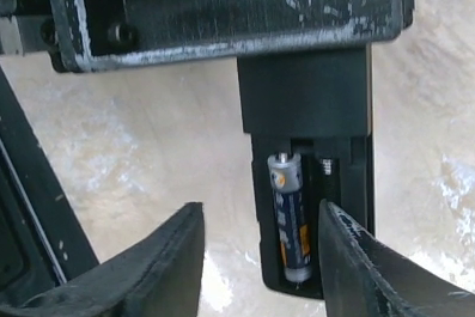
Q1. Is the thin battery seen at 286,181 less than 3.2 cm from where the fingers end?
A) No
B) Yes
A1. B) Yes

